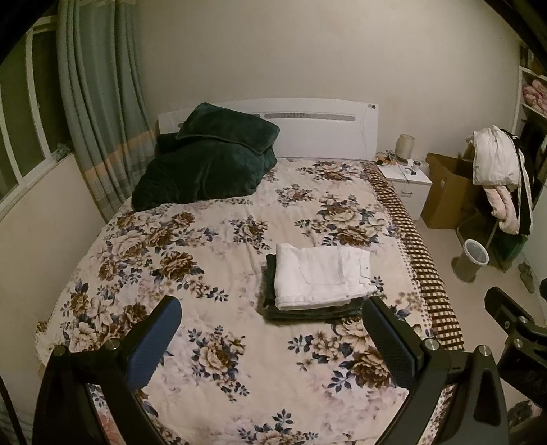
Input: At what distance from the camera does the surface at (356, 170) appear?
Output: about 1.46 m
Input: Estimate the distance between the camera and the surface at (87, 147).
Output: about 0.97 m
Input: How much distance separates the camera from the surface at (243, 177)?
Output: about 1.22 m
